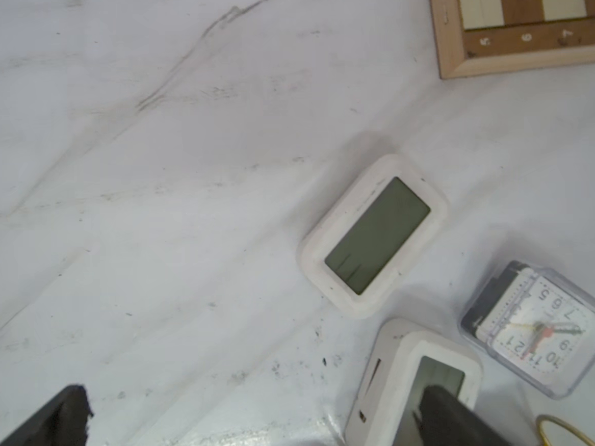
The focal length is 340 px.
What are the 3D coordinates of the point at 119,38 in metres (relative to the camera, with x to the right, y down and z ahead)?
(-0.122, -0.118, 0.218)

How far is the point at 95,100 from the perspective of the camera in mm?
213

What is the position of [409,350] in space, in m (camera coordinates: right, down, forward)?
(0.063, 0.069, 0.210)

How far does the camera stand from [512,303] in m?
0.229

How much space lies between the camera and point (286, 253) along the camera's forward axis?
232mm

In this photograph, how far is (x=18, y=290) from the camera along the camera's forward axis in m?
0.202

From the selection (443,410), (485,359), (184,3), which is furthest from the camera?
(485,359)

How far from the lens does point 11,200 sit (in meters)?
0.202

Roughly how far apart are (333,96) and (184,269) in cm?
15.0

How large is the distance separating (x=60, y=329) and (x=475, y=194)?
11.48 inches

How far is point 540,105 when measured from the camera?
266mm

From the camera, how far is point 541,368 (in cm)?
22.4

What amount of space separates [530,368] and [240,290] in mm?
178

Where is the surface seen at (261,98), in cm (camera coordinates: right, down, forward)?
(-2.6, -8.0, 23.2)

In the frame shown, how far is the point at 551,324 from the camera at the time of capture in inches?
8.85

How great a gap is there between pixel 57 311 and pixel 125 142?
0.112m

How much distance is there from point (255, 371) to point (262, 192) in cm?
11.0

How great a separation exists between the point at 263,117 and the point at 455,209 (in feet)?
0.474

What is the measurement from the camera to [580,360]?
22.5cm

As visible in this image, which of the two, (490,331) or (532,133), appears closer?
(490,331)

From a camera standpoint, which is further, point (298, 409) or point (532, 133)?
point (532, 133)

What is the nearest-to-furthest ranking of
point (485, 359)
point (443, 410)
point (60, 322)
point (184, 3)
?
1. point (443, 410)
2. point (60, 322)
3. point (184, 3)
4. point (485, 359)
